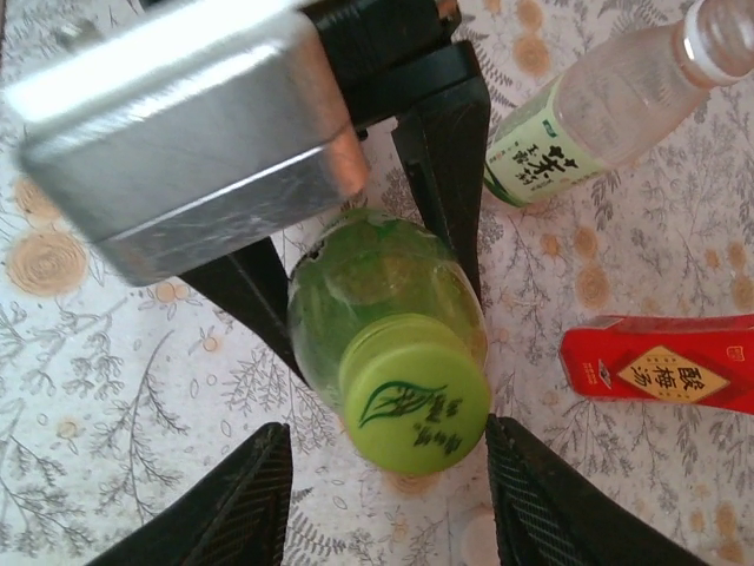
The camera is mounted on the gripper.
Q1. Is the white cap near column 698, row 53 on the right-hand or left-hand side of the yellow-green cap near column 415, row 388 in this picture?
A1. Right

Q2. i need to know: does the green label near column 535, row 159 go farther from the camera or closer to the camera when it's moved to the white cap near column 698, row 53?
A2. Closer

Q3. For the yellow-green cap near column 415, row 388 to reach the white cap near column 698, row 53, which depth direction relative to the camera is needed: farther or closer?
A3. Farther

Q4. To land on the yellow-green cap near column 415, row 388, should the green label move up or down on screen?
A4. Down

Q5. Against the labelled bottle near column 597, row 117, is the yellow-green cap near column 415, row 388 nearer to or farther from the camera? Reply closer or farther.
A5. Closer

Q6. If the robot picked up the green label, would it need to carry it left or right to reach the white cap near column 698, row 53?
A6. Right

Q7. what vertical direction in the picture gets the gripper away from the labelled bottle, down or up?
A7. Down

